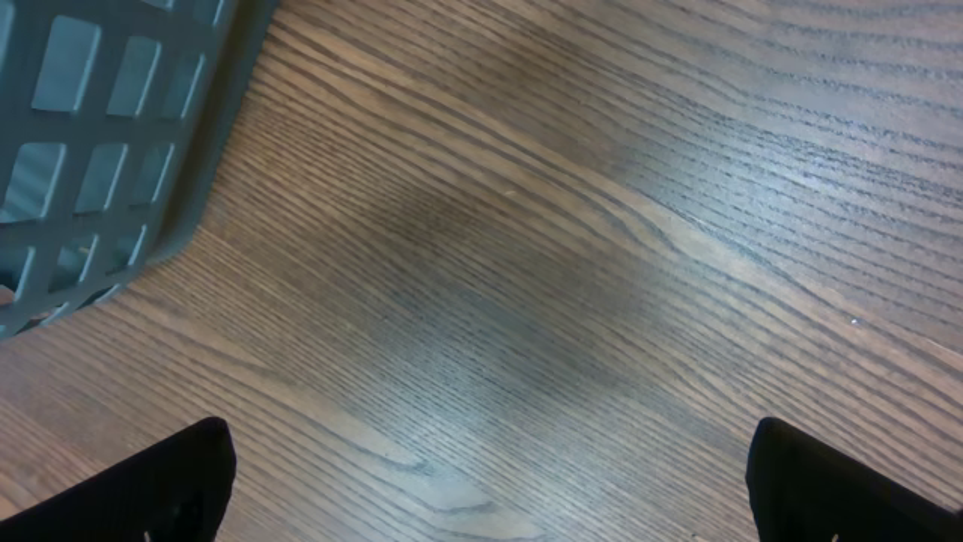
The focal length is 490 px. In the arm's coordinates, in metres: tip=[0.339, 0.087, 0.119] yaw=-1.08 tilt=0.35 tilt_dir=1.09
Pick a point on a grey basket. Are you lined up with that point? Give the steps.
Grey basket: pixel (101, 60)
Spot straight below the gripper: (539, 302)
Offset right in the image ≈ -0.119 m
Offset up in the image ≈ 0.084 m
Image right, in the arm's axes = (cos(yaw), sin(yaw)) = (cos(-1.08), sin(-1.08)) = (0.471, -0.882)
Image up, in the arm's axes = (-sin(yaw), cos(yaw)) = (0.882, 0.471)
Move = offset right × image right + offset up × image up = -0.119 × (0.471, -0.882) + 0.084 × (0.882, 0.471) = (0.018, 0.145) m
New position = tip + move = (0.339, 0.087) + (0.018, 0.145) = (0.357, 0.232) m
Length of the move = √(0.018² + 0.145²) = 0.146 m
Lined up (within 0.02 m)? 0.146 ≥ 0.02, so no
